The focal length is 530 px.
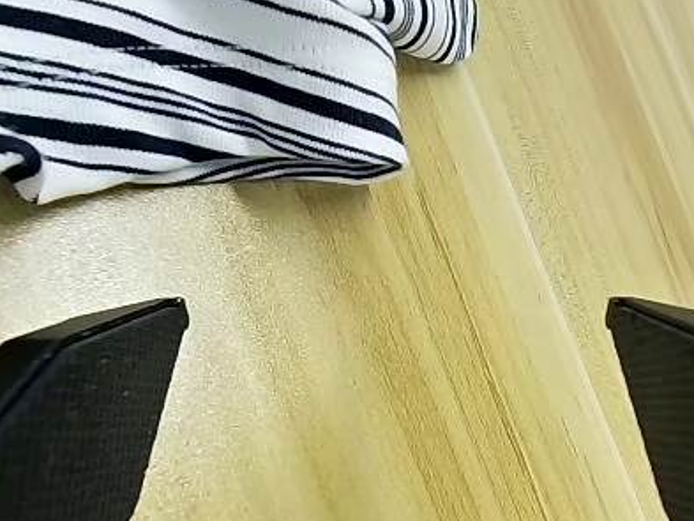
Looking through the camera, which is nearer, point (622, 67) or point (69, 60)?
point (69, 60)

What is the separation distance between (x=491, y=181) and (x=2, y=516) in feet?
0.60

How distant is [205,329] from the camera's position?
137mm

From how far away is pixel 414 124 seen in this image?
0.627 feet

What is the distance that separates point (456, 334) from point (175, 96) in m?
0.11

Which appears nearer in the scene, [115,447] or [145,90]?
[115,447]

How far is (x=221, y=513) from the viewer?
0.13 metres

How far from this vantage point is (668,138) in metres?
0.30

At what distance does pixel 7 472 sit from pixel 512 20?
0.26m

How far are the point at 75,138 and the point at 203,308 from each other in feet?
0.15

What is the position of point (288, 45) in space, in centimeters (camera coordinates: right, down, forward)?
(-1.4, -5.5, 14.1)

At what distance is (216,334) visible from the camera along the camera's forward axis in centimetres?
13.8

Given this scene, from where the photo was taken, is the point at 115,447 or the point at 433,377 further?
the point at 433,377

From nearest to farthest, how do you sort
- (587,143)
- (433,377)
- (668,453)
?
(668,453) → (433,377) → (587,143)

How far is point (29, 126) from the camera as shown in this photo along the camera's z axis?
12.0 cm

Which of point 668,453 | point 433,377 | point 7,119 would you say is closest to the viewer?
point 668,453

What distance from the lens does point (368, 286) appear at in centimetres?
16.5

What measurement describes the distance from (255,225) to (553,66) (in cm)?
18.3

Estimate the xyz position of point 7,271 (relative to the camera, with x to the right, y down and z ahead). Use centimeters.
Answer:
(-7.0, 0.2, 12.0)

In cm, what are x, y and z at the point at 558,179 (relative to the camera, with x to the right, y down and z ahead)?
(9.4, -3.6, 23.1)

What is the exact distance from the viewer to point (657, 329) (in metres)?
0.08

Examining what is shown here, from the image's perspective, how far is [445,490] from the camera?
0.16m

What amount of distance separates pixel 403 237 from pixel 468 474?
0.08 m
